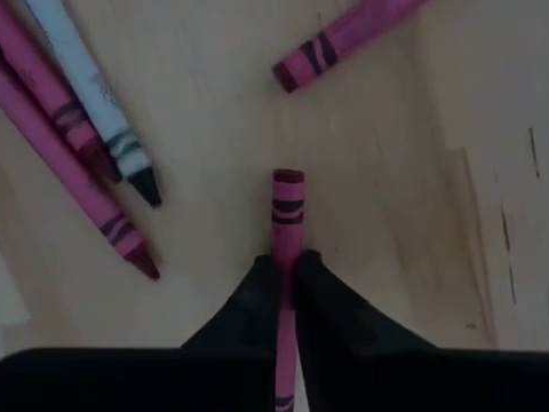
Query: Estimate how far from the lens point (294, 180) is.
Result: 0.096m
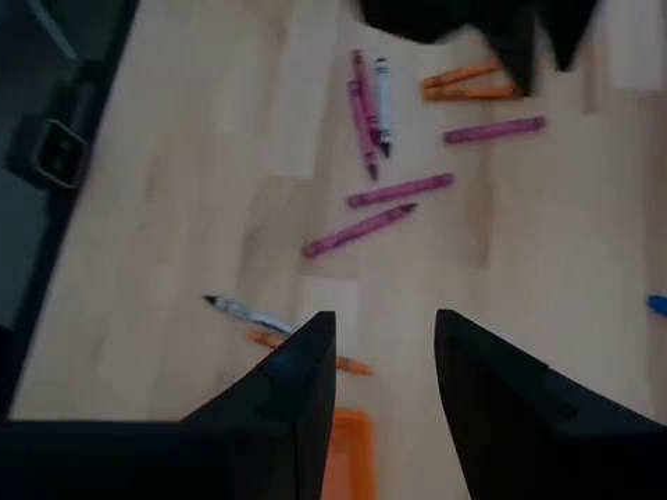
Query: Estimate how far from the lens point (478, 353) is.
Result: 0.082m
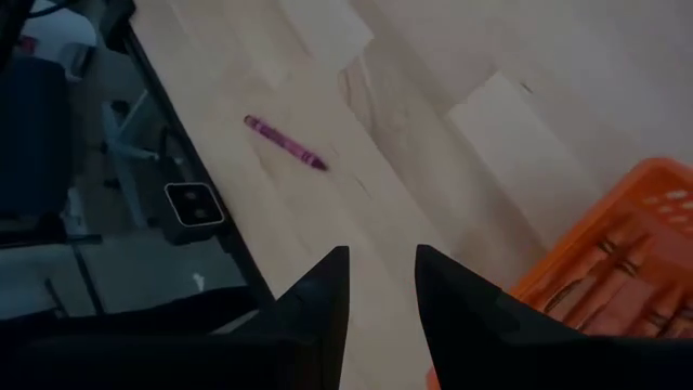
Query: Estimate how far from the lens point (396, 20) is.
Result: 0.246m
